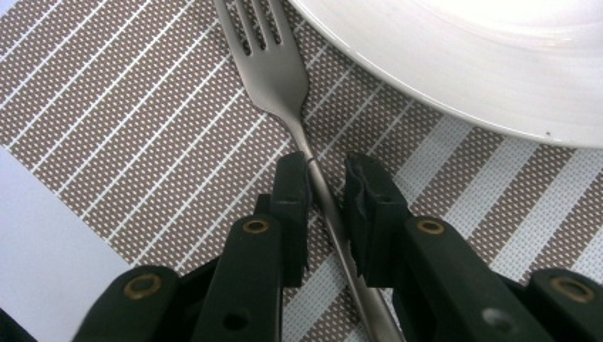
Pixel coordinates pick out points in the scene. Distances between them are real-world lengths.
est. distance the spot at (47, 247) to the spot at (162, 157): 5 centimetres
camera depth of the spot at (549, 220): 11 centimetres
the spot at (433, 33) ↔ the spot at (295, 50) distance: 5 centimetres
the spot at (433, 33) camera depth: 9 centimetres
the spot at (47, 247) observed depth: 11 centimetres
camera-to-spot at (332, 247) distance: 11 centimetres
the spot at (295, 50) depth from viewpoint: 11 centimetres
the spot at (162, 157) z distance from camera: 11 centimetres
